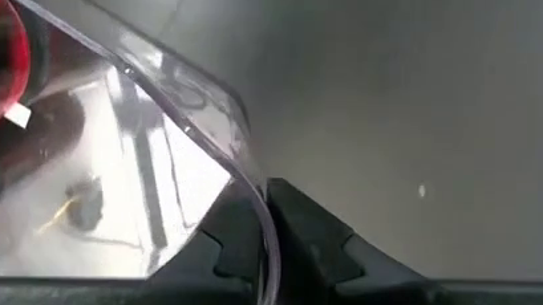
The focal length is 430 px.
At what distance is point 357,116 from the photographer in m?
0.19

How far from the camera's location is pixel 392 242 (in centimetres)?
21.1

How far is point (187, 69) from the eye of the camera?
184 mm

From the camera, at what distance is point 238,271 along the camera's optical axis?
2.48 inches

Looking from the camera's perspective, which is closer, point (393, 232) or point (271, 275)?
point (271, 275)

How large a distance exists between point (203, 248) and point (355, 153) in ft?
0.46

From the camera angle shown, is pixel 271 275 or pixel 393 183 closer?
pixel 271 275

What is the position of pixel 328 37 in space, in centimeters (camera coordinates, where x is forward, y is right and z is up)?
(18.3, 2.4, 4.9)

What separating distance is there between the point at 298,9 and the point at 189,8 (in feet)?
0.15

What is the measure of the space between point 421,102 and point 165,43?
4.48 inches

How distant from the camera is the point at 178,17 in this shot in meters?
0.18

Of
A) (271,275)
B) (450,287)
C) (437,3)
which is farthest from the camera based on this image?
(437,3)

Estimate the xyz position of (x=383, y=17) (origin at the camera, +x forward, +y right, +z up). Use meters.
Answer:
(0.181, 0.046, 0.056)

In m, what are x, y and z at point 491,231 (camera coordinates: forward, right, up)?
(0.211, 0.100, -0.036)

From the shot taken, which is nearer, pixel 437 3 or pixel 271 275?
pixel 271 275

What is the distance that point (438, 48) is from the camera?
0.19 metres

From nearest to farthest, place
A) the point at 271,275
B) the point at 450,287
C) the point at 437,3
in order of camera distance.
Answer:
the point at 450,287 → the point at 271,275 → the point at 437,3

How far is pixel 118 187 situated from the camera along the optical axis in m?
0.20

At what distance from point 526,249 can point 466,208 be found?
3.5 cm

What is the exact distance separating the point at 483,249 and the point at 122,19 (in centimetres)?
19.5

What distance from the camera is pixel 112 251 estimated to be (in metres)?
0.20

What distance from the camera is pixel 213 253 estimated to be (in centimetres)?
6.7

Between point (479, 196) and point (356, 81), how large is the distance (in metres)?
0.08
